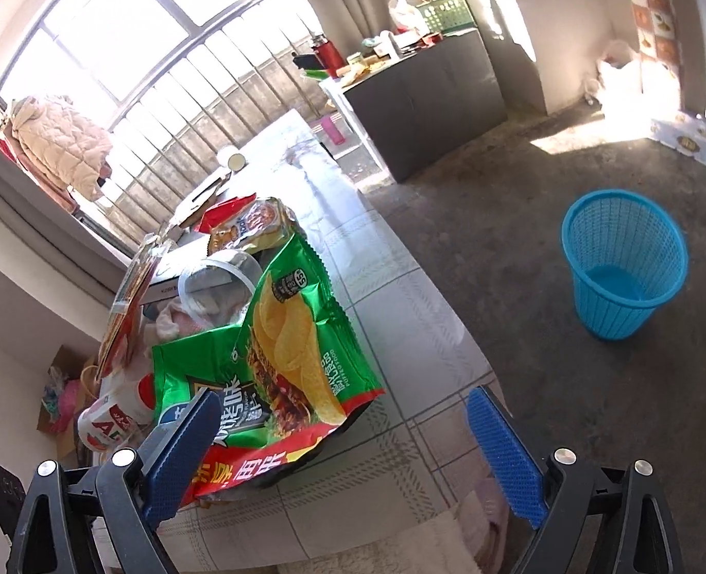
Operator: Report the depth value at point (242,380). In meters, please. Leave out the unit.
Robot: 0.235
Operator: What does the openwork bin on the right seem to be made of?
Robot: It seems to be made of plastic.
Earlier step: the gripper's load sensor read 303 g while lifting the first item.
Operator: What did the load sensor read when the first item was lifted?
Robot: 303 g
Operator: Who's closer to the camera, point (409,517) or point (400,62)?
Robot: point (409,517)
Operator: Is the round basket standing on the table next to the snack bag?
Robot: No, the round basket is standing on the floor, away from the table.
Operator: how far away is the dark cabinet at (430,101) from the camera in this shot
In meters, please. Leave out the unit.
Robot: 0.890
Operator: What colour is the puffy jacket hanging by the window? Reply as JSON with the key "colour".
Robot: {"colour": "beige"}
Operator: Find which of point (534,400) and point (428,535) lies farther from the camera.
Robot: point (534,400)
